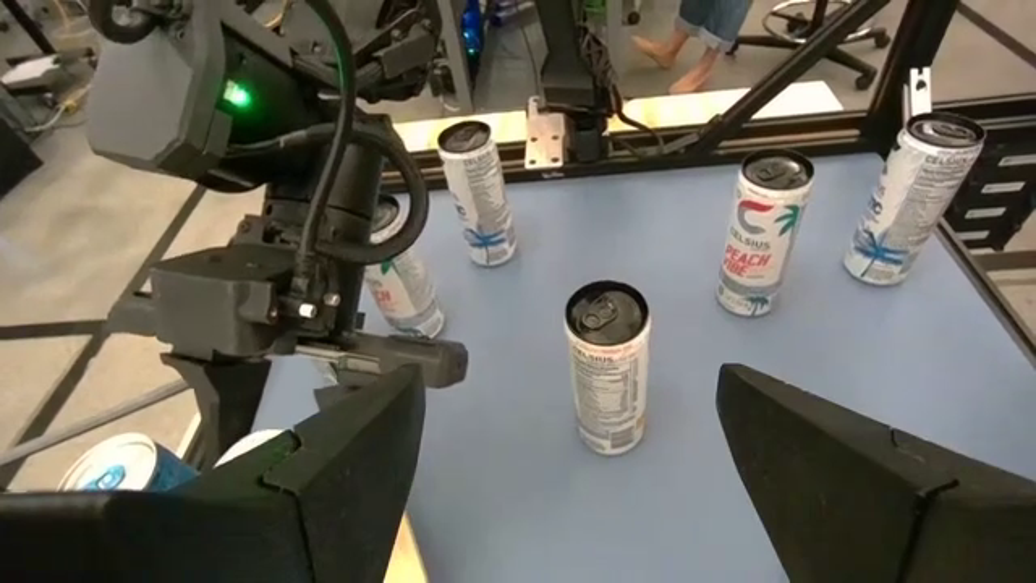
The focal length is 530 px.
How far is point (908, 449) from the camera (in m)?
0.068
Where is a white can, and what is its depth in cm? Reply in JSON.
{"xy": [397, 280], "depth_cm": 48.0}
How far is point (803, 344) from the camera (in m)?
0.488
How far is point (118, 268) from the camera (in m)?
2.077
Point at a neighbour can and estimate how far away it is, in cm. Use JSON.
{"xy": [774, 180], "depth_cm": 40.6}
